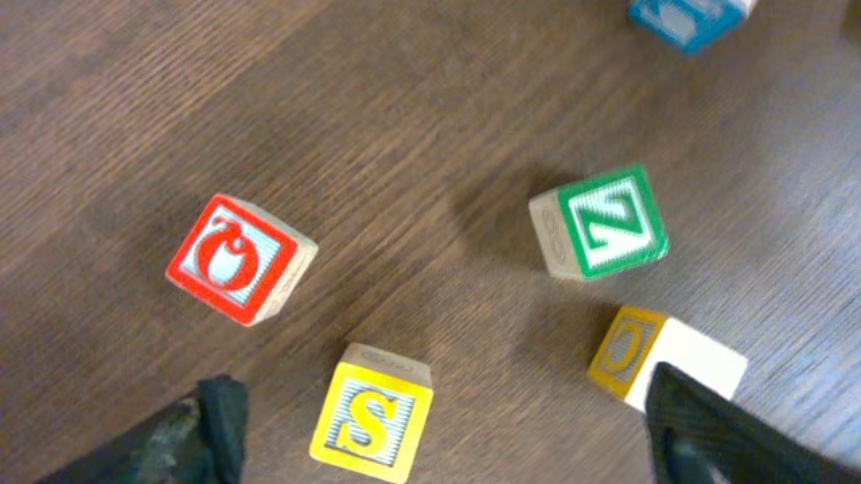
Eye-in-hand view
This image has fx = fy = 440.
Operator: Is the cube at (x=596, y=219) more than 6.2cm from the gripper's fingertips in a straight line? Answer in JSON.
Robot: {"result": true}
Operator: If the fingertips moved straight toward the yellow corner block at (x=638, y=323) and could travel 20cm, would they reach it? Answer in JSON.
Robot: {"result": true}
